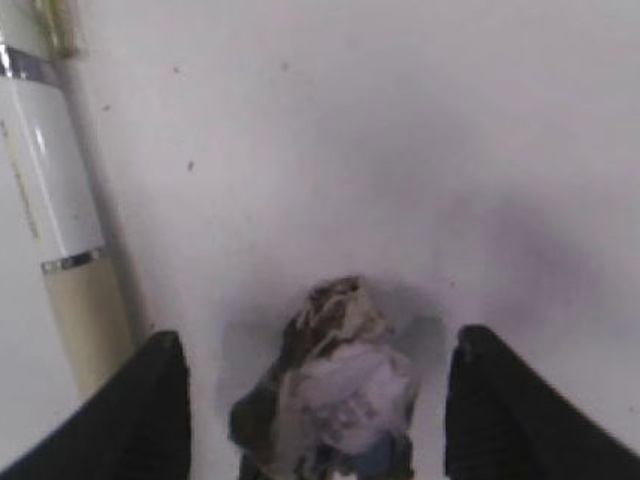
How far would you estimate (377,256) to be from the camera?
0.134 metres

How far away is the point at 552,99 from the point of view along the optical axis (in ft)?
0.414

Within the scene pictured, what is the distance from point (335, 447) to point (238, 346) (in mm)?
38

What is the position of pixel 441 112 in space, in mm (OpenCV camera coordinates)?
(22, -22, 128)

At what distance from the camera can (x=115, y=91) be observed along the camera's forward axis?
0.439 feet

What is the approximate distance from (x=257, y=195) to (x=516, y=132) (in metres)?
0.047

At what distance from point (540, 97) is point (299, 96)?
4.2 centimetres

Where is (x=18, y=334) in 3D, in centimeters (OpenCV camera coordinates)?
(-5.8, 1.8, 14.3)

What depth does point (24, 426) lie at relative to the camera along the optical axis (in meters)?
0.145

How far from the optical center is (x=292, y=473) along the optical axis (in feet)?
0.363

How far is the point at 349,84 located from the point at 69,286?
61 millimetres

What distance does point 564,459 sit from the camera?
3.19 inches

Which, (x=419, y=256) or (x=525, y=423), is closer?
(x=525, y=423)

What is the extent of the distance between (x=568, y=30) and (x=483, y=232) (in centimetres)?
3.8

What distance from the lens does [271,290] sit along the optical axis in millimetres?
137

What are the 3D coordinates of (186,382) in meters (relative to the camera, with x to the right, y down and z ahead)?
(-0.021, 0.022, 0.118)

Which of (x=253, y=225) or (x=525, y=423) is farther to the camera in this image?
(x=253, y=225)

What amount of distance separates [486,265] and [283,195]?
39 millimetres

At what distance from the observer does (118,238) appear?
137mm

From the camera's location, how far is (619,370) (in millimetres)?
132

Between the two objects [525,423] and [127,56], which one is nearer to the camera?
[525,423]
